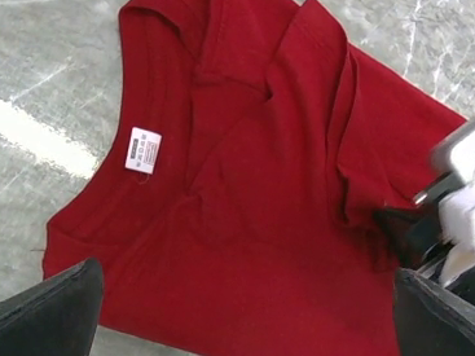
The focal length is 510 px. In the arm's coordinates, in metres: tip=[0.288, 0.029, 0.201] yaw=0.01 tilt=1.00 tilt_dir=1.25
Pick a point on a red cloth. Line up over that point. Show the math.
Red cloth: at (243, 253)
Going straight down, the gripper lands at: (123, 253)
Offset right in the image ≈ 0.080 m
Offset up in the image ≈ 0.000 m
Image right, in the arm's axes = (cos(yaw), sin(yaw)) = (cos(0.01), sin(0.01)) = (1.000, 0.010)
Image up, in the arm's axes = (-sin(yaw), cos(yaw)) = (-0.010, 1.000)
Move = offset right × image right + offset up × image up = 0.080 × (1.000, 0.010) + 0.000 × (-0.010, 1.000) = (0.080, 0.001) m
Goal = tip + move = (0.288, 0.029) + (0.080, 0.001) = (0.368, 0.030) m
Distance to move = √(0.080² + 0.001²) = 0.080 m
Lined up already (within 0.02 m)? 0.080 ≥ 0.02, so no
